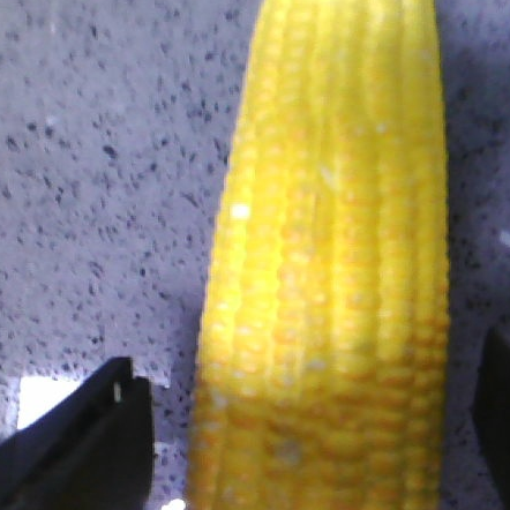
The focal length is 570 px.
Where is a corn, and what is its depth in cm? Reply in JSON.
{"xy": [316, 436], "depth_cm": 9.9}
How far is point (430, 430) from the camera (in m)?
0.106
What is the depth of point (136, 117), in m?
0.157
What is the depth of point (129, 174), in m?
0.155
